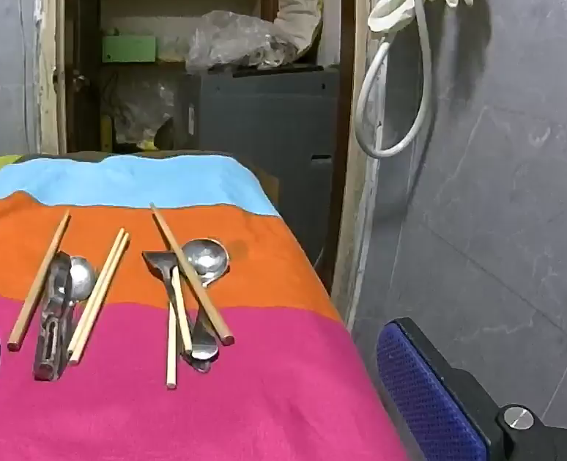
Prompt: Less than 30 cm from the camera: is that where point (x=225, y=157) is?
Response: Nope

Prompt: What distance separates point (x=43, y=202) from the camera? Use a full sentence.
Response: Relative to the camera, point (x=43, y=202) sits at a depth of 45.7 cm.

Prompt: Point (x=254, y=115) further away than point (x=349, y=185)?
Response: Yep

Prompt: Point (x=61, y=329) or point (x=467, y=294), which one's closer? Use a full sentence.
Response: Between point (x=467, y=294) and point (x=61, y=329), the lens is nearest to point (x=61, y=329).

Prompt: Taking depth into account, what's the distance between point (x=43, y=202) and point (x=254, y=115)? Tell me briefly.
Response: Straight-line distance, point (x=43, y=202) to point (x=254, y=115): 92.6 cm.

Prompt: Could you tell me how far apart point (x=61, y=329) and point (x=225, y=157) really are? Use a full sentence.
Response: The vector from point (x=61, y=329) to point (x=225, y=157) has a length of 42.7 cm.

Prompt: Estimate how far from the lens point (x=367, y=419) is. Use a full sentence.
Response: Point (x=367, y=419) appears at a camera distance of 22.9 cm.

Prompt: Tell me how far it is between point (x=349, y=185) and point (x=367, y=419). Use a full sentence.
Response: In the real scene, point (x=349, y=185) and point (x=367, y=419) are separated by 90.8 cm, point to point.

